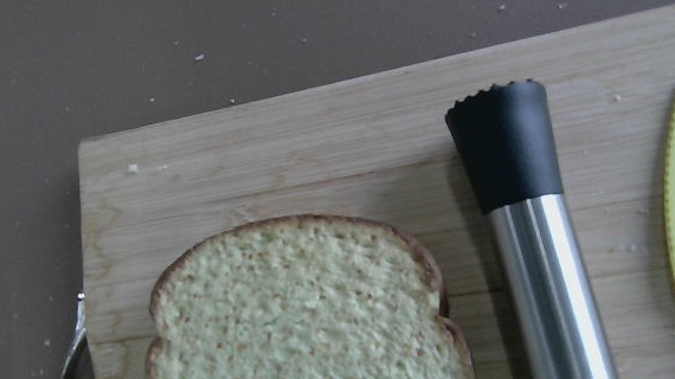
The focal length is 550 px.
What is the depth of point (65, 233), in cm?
24.9
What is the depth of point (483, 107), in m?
0.164
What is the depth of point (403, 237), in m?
0.176
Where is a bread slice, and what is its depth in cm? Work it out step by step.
Position in the image: (309, 360)
Edges: (148, 353), (468, 353)
Size in pixels = 468 - 148 = 320 px
Physical size ~ 10.8 cm
Distance from the camera = focal length * physical size / size in pixels = 550 * 10.8 / 320 = 18.6 cm
